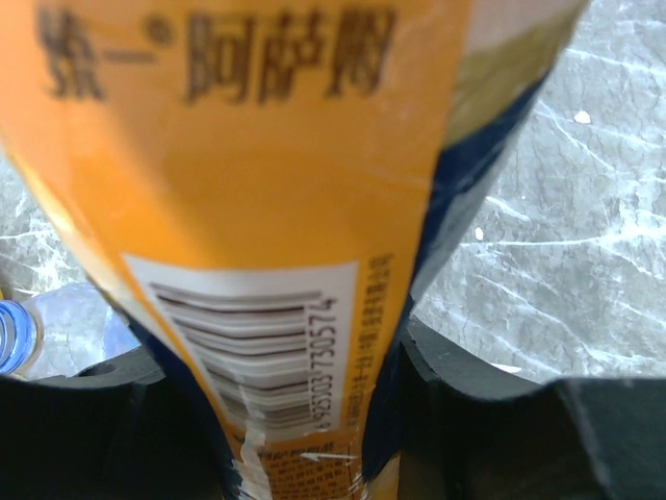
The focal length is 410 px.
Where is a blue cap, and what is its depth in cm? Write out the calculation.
Location: (17, 325)
Opposite edges: (18, 303), (18, 367)
Span in pixels = 367 - 303 = 64 px
Real span: about 2.7 cm
Distance = focal length * real span / span in pixels = 410 * 2.7 / 64 = 17.3 cm
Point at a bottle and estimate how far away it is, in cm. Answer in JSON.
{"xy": [66, 330], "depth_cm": 18.5}
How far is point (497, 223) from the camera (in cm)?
27.3
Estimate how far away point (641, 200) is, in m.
0.252
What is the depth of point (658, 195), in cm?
25.0
